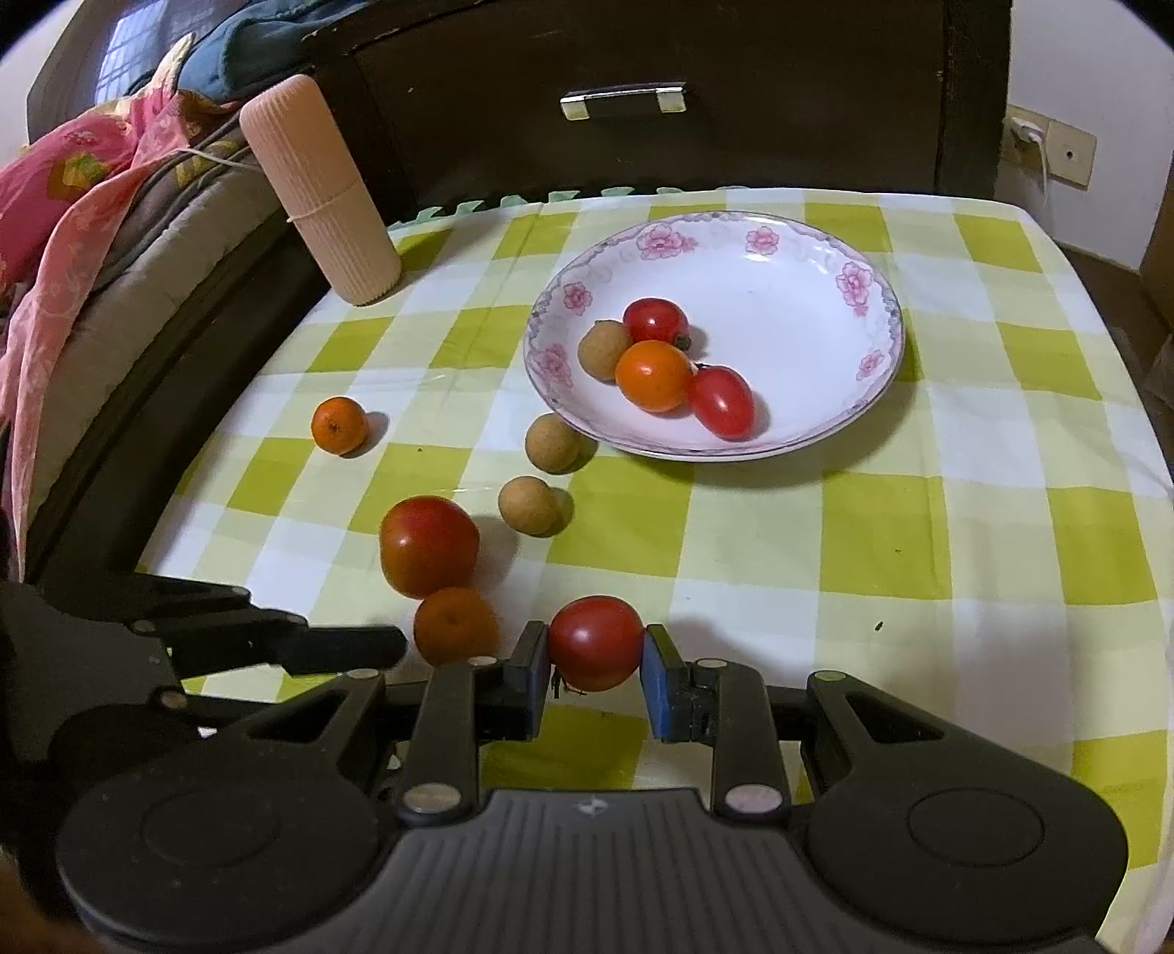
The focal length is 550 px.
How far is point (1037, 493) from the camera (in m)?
0.182
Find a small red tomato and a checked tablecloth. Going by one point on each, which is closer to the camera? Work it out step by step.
Small red tomato: at (596, 643), depth ≈ 13.3 cm
Checked tablecloth: at (917, 529), depth ≈ 19.4 cm
Comparison: 13.3 < 19.4
Answer: small red tomato
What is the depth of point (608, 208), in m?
0.366
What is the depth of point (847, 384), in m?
0.219
